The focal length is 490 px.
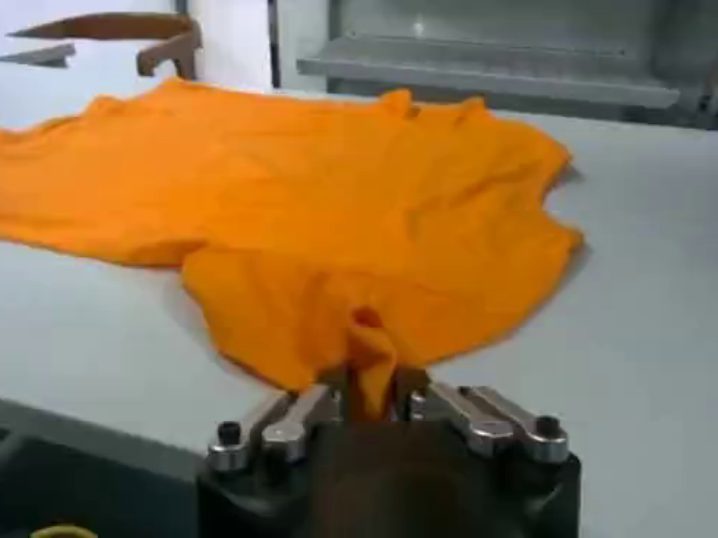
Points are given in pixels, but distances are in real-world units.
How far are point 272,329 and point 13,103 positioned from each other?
49.1 cm

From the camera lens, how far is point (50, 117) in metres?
0.501

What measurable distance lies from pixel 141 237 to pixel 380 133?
256 mm

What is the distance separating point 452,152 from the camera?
1.439 ft

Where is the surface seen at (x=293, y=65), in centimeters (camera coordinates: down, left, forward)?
(-52.6, 17.0, 125.9)

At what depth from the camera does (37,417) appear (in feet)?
0.678

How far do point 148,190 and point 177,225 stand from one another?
2.65 inches

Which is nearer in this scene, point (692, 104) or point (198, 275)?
point (198, 275)

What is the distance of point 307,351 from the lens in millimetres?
235

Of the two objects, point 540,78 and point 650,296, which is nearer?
point 650,296

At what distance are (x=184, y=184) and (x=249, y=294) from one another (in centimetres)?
15.8

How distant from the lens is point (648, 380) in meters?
0.224

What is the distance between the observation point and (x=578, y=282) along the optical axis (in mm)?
286

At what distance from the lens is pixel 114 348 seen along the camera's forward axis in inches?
9.31

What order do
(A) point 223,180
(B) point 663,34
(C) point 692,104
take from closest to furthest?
(A) point 223,180 → (C) point 692,104 → (B) point 663,34

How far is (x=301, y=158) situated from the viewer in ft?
1.387

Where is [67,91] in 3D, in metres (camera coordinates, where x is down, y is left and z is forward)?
(-0.209, 0.344, 0.572)
